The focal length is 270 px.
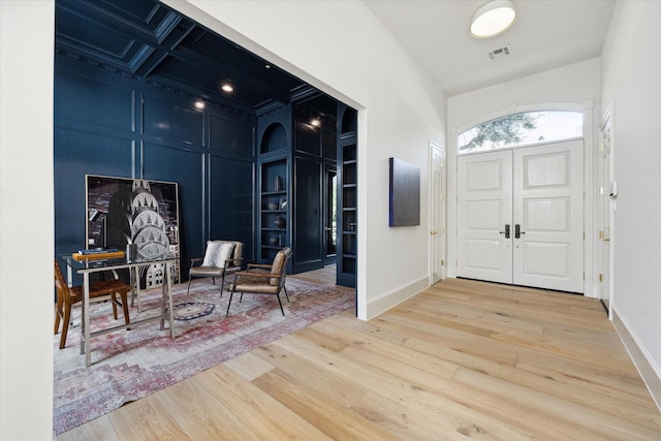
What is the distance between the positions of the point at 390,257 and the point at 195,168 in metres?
3.96

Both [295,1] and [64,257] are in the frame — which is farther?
[64,257]

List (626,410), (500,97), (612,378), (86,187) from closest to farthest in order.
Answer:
(626,410) < (612,378) < (86,187) < (500,97)

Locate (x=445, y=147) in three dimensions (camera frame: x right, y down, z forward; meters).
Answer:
(2.26, -1.44, 5.37)

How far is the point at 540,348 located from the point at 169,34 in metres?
5.45

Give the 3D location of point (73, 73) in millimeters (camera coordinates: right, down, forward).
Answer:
(-3631, -2075, 3865)

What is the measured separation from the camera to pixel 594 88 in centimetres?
408

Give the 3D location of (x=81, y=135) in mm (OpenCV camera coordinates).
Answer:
(-3570, -1212, 3910)

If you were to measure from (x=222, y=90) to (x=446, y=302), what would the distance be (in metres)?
5.33

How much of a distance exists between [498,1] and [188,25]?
357 cm

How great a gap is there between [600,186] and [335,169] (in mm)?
4812

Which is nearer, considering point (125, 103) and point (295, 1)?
point (295, 1)

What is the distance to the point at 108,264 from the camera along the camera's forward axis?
2445 millimetres

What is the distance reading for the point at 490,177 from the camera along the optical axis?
4941 mm

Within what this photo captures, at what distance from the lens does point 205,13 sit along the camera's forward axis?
65.6 inches

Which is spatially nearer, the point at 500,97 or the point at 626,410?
the point at 626,410

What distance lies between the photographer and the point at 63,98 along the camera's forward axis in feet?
12.3

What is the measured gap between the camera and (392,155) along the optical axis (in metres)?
3.64

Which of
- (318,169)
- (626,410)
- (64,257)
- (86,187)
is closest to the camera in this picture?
(626,410)

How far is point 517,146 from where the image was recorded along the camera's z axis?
15.4 ft

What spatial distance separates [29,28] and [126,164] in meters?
3.75

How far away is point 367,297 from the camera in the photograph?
3.15m

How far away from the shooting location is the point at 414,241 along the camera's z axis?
13.7ft
